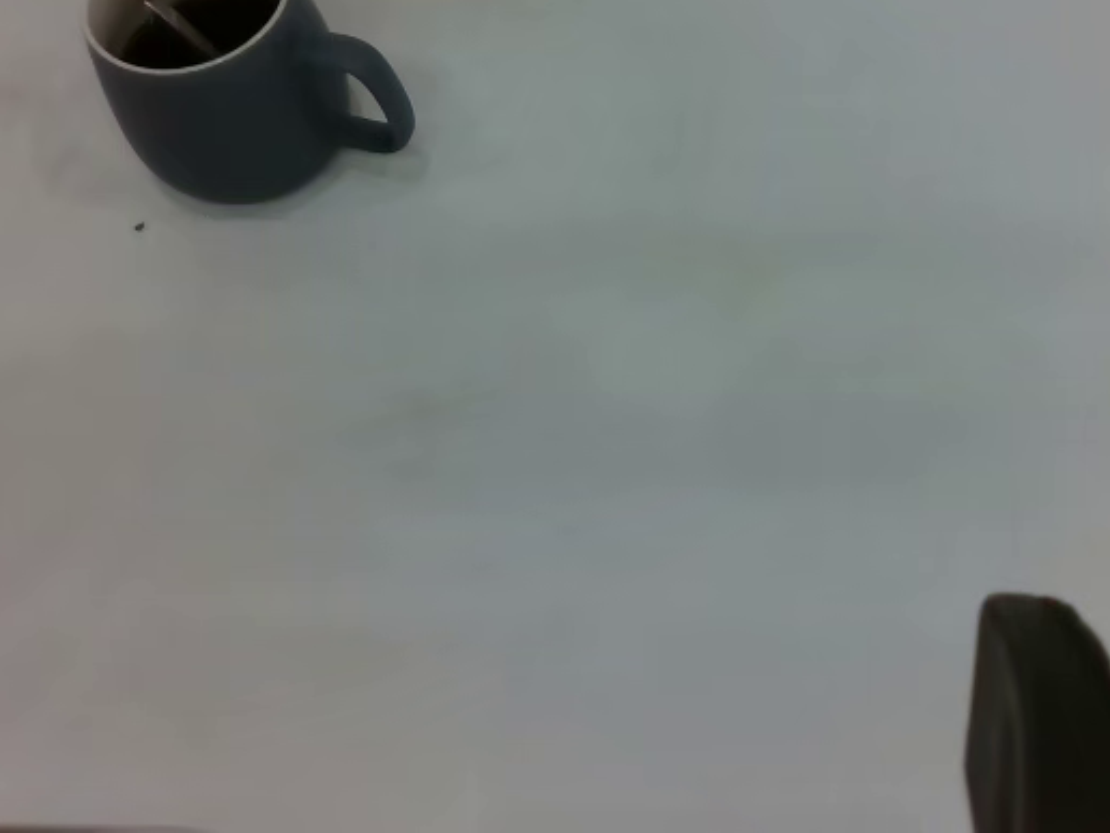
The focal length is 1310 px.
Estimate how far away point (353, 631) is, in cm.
47.5
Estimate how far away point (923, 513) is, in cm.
49.5
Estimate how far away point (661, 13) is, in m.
0.616
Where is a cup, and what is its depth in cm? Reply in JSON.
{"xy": [248, 123], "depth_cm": 52.5}
